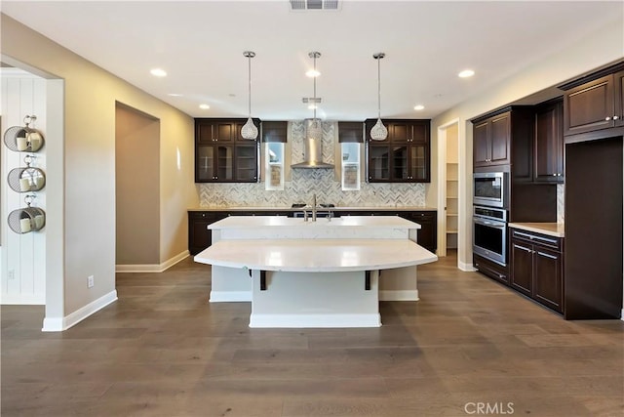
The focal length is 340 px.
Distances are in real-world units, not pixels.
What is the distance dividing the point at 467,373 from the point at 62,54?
14.1 feet

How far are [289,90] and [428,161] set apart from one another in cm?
341

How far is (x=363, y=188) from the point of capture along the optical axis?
276 inches

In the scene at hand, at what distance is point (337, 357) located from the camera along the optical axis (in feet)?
8.50

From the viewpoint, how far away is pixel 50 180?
3.08m

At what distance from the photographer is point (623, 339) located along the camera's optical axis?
2873 mm

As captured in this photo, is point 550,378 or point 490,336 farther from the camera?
point 490,336

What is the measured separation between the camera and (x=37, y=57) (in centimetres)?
281

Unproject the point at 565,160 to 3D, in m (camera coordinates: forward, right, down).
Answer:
(3.29, 2.47, -0.46)

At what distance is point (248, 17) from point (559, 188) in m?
4.15

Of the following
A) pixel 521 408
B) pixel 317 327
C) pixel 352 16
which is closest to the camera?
pixel 521 408

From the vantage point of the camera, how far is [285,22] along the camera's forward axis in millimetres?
2682

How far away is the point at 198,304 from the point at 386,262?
92.3 inches

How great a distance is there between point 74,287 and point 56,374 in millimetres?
1115

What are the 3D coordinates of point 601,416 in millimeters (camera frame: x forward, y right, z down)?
(1932, 1652, 1187)

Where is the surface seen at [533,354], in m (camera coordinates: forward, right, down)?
(2.63, 1.73, 1.13)

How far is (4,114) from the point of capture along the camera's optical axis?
3.52 meters

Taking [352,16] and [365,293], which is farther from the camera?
[365,293]

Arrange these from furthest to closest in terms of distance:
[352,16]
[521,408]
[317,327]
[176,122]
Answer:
[176,122] > [317,327] > [352,16] > [521,408]

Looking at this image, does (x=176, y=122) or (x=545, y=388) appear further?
(x=176, y=122)

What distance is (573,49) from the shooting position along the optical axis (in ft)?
10.1

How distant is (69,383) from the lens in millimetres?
2266

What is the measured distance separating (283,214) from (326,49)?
365cm
